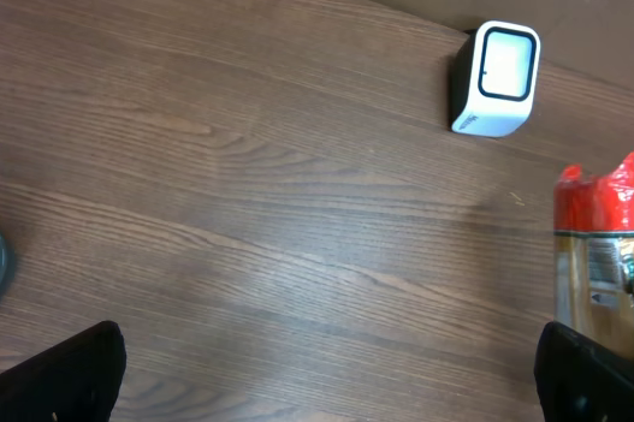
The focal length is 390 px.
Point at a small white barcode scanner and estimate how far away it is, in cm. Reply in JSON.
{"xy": [495, 67], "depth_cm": 47.6}
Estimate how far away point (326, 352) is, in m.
0.435
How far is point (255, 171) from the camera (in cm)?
46.6
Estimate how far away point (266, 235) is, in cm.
45.1
